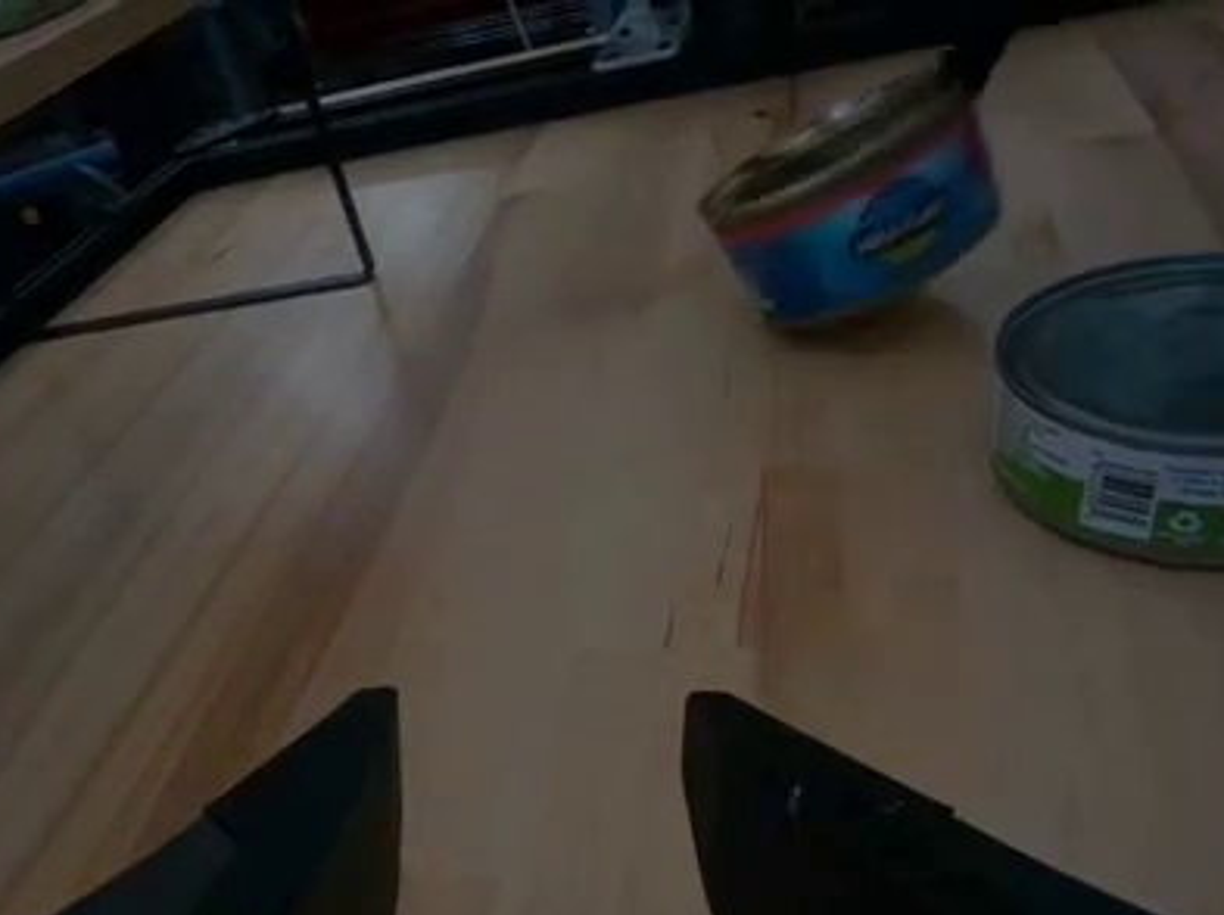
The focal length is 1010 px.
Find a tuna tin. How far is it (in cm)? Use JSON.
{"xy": [845, 216], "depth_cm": 29.4}
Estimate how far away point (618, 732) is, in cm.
22.3
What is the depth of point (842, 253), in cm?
30.1
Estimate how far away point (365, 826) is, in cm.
8.1
